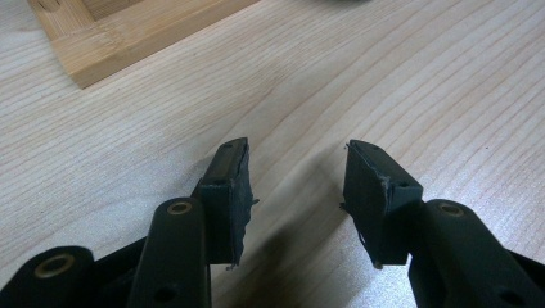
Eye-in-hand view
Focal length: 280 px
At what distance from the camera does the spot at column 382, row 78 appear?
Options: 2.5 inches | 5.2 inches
5.2 inches
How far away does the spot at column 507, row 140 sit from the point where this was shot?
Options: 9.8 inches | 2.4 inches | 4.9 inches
4.9 inches
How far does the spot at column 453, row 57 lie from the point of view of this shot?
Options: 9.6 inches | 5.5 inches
5.5 inches
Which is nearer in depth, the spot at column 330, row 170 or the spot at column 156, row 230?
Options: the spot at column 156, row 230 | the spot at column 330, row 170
the spot at column 156, row 230
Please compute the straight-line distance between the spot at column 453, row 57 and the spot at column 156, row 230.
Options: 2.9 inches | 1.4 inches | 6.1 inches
6.1 inches
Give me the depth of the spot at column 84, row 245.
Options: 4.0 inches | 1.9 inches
4.0 inches
